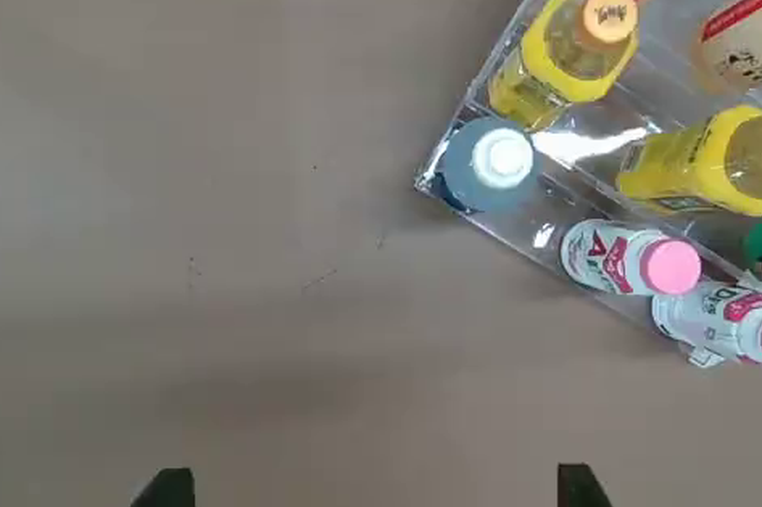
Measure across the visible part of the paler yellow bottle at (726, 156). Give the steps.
Physical size ≈ 6.1 cm
Edge pixels: (724, 209), (728, 109)
Apparent size = √((728 - 724)² + (209 - 109)²) = 100 px
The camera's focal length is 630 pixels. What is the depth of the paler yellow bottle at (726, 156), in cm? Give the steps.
Distance = focal length · physical size / apparent size = 630 · 6.1 / 100 = 38.4 cm
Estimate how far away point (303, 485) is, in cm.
64.2
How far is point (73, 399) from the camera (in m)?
0.630
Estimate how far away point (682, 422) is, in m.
0.650
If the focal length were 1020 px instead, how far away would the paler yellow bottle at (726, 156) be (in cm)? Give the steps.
Distance = focal length · physical size / apparent size = 1020 · 6.1 / 100 = 62.2 cm
